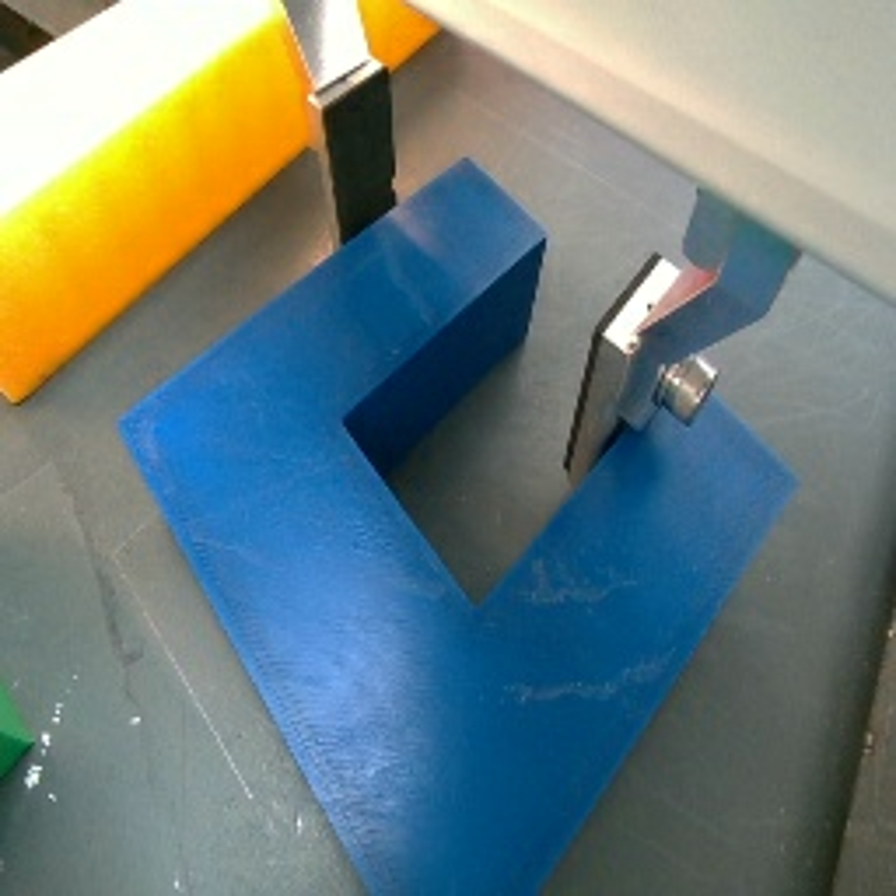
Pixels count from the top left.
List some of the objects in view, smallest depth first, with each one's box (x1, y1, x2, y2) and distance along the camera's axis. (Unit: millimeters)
blue U-shaped block: [122, 161, 791, 896], 102 mm
yellow block: [0, 0, 430, 402], 140 mm

